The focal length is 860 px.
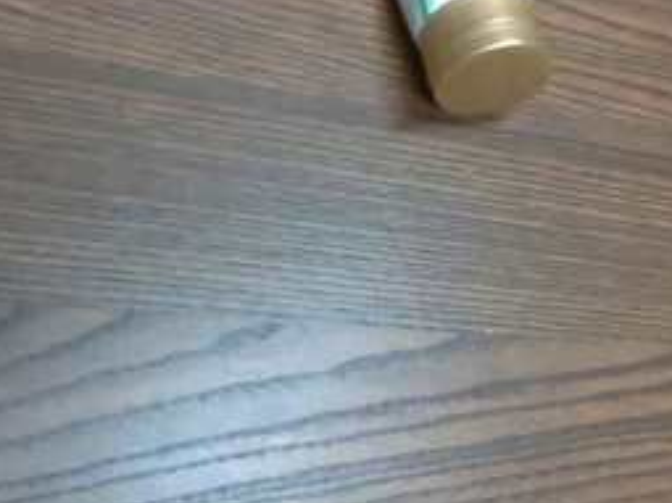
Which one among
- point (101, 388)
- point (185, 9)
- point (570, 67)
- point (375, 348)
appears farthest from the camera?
point (570, 67)

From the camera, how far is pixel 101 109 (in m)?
0.315

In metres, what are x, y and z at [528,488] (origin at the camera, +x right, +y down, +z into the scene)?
(0.072, 0.089, 0.309)

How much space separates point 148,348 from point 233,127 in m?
0.088

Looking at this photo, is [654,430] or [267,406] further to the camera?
[654,430]

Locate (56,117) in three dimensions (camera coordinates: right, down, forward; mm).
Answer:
(-93, -45, 310)

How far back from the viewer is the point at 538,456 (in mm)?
315

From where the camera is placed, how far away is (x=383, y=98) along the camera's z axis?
0.346 metres

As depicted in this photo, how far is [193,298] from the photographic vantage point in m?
0.301

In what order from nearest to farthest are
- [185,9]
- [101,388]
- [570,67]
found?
[101,388], [185,9], [570,67]

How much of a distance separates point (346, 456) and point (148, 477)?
0.215 feet

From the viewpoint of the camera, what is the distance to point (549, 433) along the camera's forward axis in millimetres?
319

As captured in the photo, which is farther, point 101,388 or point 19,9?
point 19,9

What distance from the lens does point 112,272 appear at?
297 millimetres

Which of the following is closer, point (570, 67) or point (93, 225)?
point (93, 225)

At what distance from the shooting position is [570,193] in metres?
0.356

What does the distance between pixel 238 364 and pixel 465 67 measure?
137mm

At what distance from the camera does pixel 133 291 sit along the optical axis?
0.297 metres

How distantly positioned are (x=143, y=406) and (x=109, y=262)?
5.0cm

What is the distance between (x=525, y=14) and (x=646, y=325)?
0.135 m

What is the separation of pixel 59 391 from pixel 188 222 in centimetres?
7.1

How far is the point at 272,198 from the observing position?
1.052 feet

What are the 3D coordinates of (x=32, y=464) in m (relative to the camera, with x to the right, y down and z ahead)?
(-0.092, 0.066, 0.272)
